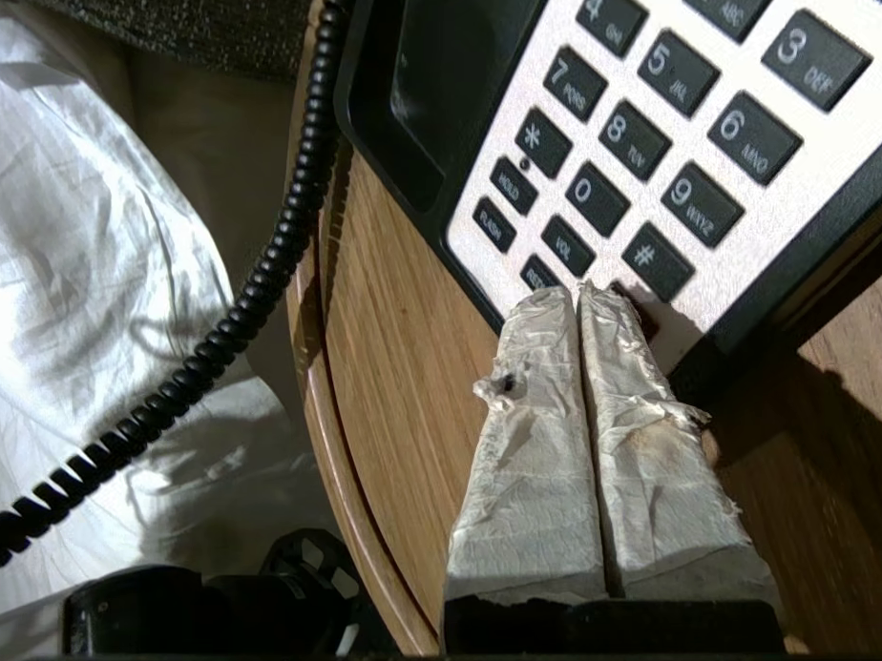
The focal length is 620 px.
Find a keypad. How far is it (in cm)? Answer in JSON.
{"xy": [812, 58], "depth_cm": 9.7}
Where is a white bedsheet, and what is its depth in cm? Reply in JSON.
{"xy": [66, 271], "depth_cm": 39.5}
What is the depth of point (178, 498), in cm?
50.7
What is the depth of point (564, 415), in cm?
8.7
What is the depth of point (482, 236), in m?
0.16
